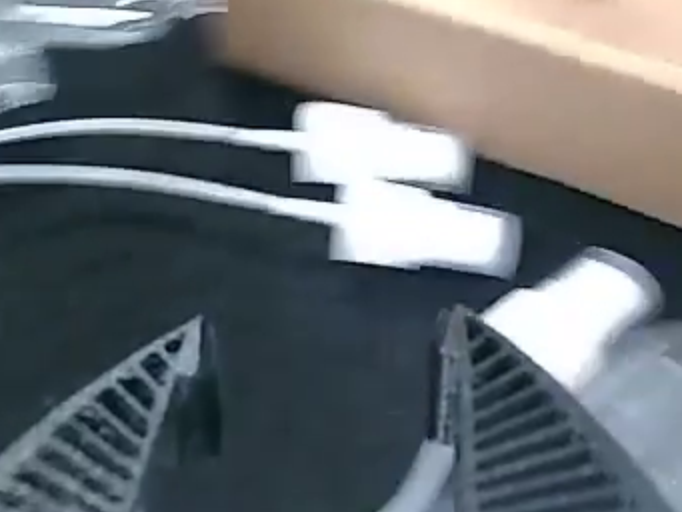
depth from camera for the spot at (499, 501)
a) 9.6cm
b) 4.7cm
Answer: a)
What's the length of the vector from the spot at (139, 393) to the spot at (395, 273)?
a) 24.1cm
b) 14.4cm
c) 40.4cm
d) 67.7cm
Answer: b)
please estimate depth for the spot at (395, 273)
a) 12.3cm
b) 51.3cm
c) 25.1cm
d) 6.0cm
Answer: c)
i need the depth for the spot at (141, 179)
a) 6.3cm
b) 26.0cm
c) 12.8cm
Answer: b)
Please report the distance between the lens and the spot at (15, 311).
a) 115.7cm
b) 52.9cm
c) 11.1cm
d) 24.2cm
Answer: d)
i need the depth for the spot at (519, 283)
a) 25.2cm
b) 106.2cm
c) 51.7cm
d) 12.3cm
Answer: a)
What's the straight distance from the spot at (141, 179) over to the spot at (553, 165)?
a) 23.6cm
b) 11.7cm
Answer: b)
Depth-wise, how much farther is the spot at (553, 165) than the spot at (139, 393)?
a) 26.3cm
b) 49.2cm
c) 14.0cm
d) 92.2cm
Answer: c)
